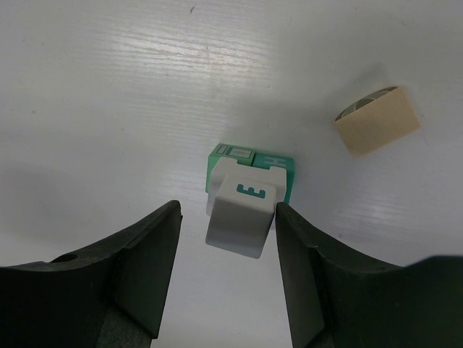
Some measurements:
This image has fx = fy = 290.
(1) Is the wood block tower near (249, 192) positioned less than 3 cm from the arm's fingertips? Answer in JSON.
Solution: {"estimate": true}
